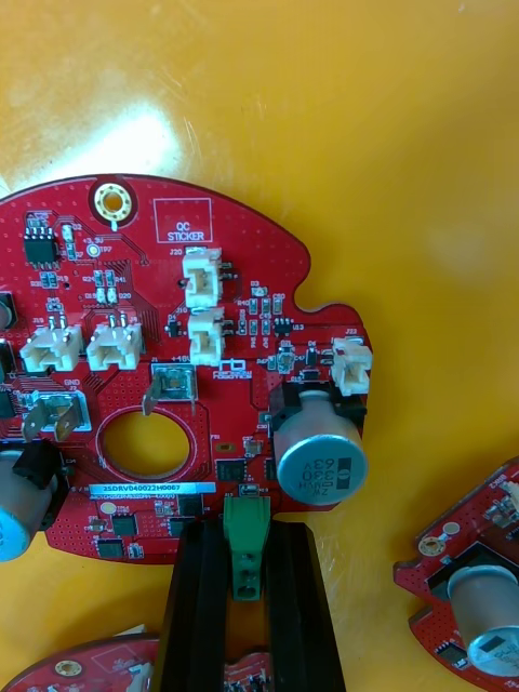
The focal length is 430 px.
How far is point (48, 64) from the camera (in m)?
0.077
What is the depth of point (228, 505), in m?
0.094
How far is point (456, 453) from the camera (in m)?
0.096
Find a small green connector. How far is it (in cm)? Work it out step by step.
Location: (247, 517)
Endpoints: (247, 495), (247, 600)
Size in the image = 600 - 495 = 105 px
Physical size ≈ 2.2 cm
Distance = focal length · physical size / size in the image = 430 · 2.2 / 105 = 9.0 cm
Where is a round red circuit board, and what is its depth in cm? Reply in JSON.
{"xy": [162, 357], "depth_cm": 8.5}
